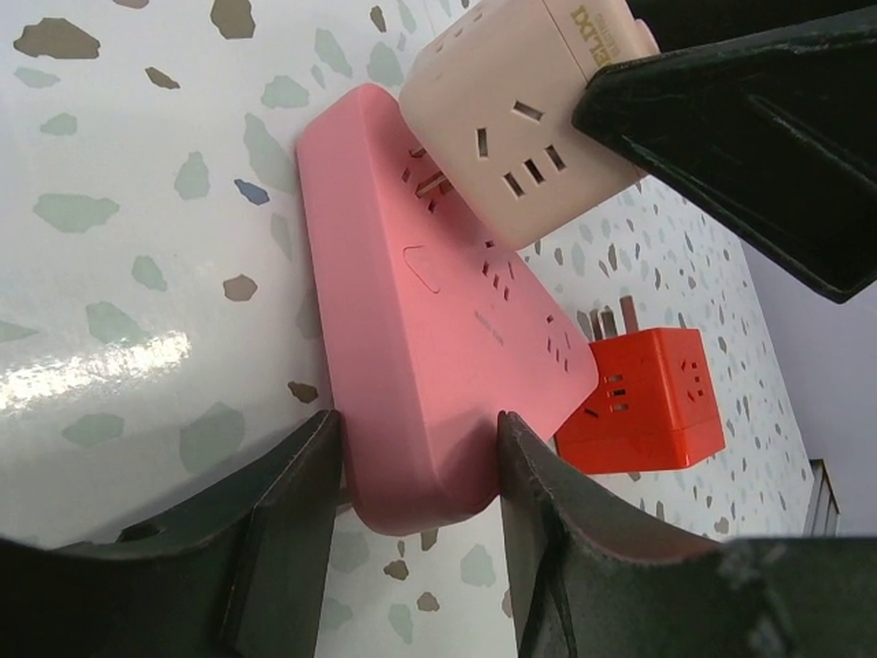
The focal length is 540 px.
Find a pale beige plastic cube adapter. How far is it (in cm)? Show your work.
Pixel: (491, 92)
Edge pixels: (445, 175), (645, 27)
Size in the image = sqrt((645 - 445)^2 + (175 - 27)^2) = 249 px
True size ≈ 6.0 cm
Depth = focal length * true size / size in the image = 540 * 6.0 / 249 = 13.0 cm
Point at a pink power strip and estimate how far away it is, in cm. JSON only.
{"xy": [446, 336], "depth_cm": 15.1}
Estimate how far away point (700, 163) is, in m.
0.126
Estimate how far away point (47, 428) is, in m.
0.113
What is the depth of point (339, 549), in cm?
15.7
